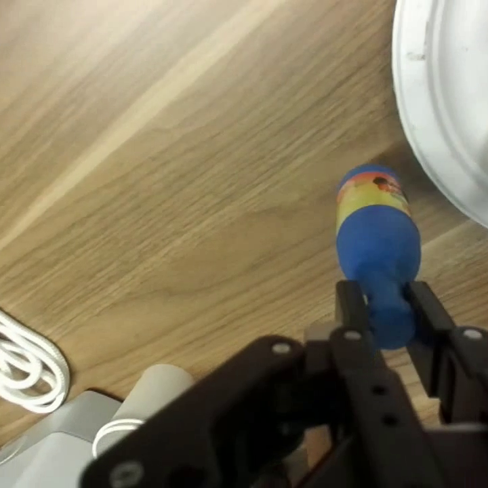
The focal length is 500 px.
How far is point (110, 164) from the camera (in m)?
0.292
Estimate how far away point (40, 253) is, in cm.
33.0
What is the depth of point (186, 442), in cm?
9.0
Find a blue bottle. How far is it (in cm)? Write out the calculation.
Pixel: (377, 231)
Edges: (338, 256), (420, 256)
Apparent size = 420 − 338 = 82 px
Real size ≈ 3.1 cm
Distance from the camera = focal length × real size ÷ apparent size = 500 × 3.1 ÷ 82 = 18.9 cm
